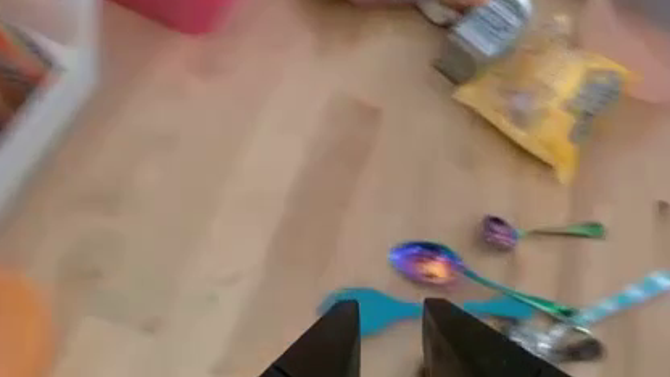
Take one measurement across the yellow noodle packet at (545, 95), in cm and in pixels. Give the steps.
True span ~ 10.3 cm
Opposite edges: (512, 137), (580, 51)
Apparent span = sqrt((580 - 512)**2 + (137 - 51)**2) = 110 px
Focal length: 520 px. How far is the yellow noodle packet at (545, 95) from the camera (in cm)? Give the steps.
Depth = focal length * true span / apparent span = 520 * 10.3 / 110 = 48.7 cm
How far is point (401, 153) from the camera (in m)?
0.447
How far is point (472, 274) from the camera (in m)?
0.415
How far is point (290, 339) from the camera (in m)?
0.363
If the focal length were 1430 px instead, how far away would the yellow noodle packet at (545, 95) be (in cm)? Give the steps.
Depth = focal length * true span / apparent span = 1430 * 10.3 / 110 = 133.9 cm
